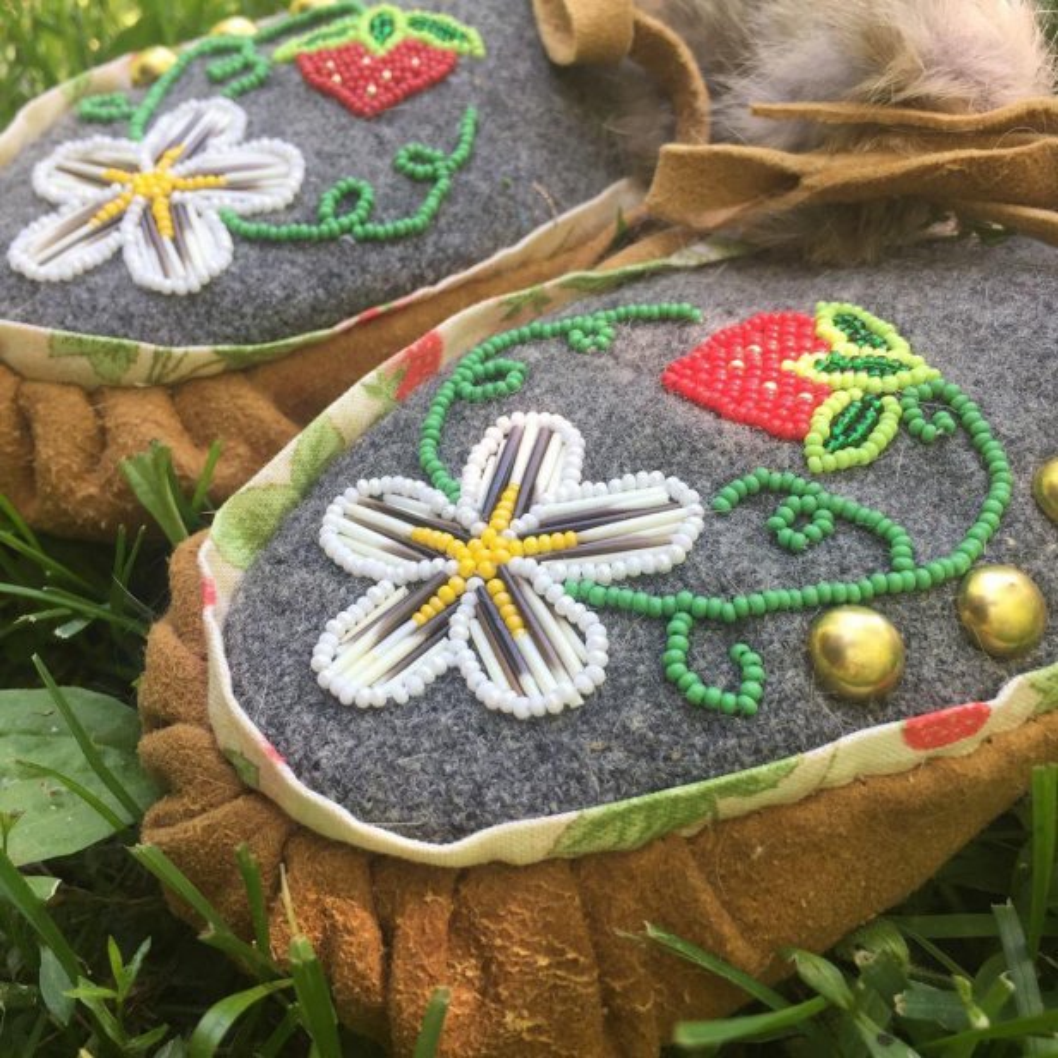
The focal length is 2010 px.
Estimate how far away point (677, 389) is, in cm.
24.2
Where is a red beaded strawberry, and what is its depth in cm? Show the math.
Position in the image: (809, 382)
Endpoints: (672, 364), (954, 423)
Apparent size = √((954 - 672)² + (423 - 364)²) = 288 px
Actual size ≈ 3.4 cm
Distance = focal length · actual size / apparent size = 2010 · 3.4 / 288 = 23.7 cm
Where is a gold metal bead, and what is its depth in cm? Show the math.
Position in the image: (856, 653)
Endpoints: (820, 617), (893, 687)
Apparent size = √((893 - 820)² + (687 - 617)²) = 101 px
Actual size ≈ 1.1 cm
Distance = focal length · actual size / apparent size = 2010 · 1.1 / 101 = 21.9 cm
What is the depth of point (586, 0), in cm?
28.7
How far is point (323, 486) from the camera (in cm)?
24.4
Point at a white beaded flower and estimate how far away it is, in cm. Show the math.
Position in the image: (495, 571)
Endpoints: (313, 653), (687, 488)
Apparent size = √((687 - 313)² + (653 - 488)²) = 409 px
Actual size ≈ 4.6 cm
Distance = focal length · actual size / apparent size = 2010 · 4.6 / 409 = 22.6 cm
